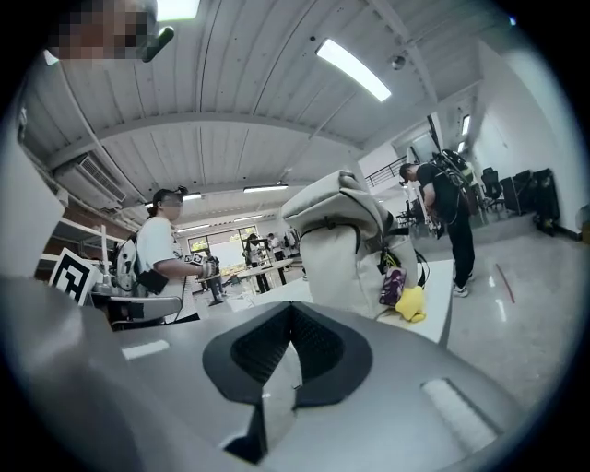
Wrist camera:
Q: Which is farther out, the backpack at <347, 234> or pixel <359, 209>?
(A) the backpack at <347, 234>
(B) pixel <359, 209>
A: (A) the backpack at <347, 234>
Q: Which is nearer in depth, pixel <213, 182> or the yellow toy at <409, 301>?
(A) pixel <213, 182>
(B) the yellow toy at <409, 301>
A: (B) the yellow toy at <409, 301>
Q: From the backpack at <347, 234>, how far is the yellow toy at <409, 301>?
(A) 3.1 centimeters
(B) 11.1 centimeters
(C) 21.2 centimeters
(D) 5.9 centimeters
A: (C) 21.2 centimeters
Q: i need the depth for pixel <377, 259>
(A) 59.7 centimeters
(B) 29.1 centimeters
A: (B) 29.1 centimeters
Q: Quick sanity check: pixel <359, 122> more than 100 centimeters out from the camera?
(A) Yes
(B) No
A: (A) Yes
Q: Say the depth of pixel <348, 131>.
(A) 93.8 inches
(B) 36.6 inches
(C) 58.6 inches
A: (A) 93.8 inches
